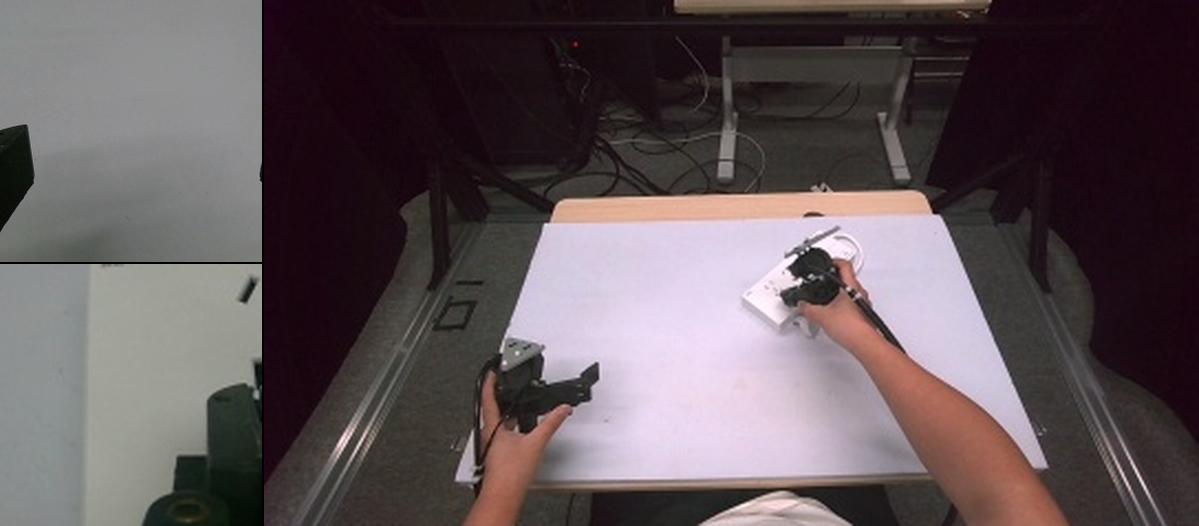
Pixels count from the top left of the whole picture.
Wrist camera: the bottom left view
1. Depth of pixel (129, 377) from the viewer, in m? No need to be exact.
About 0.13 meters.
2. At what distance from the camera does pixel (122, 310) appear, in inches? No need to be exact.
5 inches, roughly.
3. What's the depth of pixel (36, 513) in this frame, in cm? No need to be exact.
I'd say 15 centimeters.
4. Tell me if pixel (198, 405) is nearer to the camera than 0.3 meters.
Yes
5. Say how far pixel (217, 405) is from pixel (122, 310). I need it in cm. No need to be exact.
It's about 5 centimeters.
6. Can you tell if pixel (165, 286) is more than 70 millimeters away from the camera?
Yes
